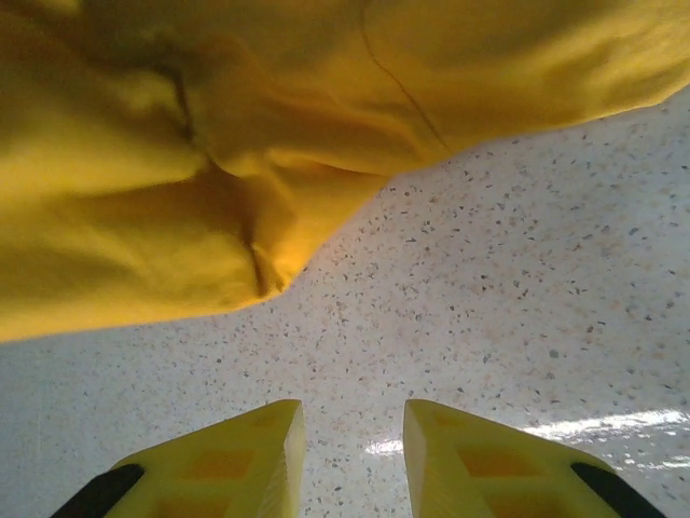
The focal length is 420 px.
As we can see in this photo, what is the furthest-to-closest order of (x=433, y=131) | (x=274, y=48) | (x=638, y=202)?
(x=274, y=48), (x=433, y=131), (x=638, y=202)

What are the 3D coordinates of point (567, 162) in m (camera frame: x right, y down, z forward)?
(0.089, -0.041, 0.169)

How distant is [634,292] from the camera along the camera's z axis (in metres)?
0.163

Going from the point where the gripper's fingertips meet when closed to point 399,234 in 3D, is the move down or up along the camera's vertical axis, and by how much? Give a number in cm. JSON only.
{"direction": "up", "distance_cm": 4.9}

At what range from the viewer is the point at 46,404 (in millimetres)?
406

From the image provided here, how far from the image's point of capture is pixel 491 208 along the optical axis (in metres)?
0.186

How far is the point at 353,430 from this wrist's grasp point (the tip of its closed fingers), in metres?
0.154

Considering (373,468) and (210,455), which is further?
(373,468)

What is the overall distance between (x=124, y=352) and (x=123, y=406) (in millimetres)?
49

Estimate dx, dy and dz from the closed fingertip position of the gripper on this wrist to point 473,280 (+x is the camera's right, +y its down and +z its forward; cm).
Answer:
(5.7, -2.7, 10.0)

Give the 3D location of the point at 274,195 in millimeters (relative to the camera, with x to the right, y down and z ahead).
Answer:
(-38, -36, 225)

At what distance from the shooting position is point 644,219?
0.159 metres

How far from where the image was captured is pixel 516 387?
189 millimetres

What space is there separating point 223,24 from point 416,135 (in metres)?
0.121

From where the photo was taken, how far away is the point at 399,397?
0.219 m

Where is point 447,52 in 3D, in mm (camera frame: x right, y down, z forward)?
(42, -88, 176)

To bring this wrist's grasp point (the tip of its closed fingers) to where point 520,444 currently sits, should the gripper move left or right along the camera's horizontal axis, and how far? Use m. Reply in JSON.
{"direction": "right", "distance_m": 0.027}

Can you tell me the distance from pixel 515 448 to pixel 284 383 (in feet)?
0.667

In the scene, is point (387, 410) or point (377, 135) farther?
point (387, 410)

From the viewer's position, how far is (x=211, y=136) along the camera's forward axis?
0.762 feet

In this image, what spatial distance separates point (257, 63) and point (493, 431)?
20.9 cm

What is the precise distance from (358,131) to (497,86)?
0.216 ft

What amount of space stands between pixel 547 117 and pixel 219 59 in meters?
0.169

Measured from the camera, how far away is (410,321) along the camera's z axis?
211mm

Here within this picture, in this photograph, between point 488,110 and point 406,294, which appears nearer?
point 488,110

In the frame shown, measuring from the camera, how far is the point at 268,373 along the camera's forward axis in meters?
0.261

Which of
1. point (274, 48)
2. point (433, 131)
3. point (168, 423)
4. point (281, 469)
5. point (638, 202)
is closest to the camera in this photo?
point (281, 469)
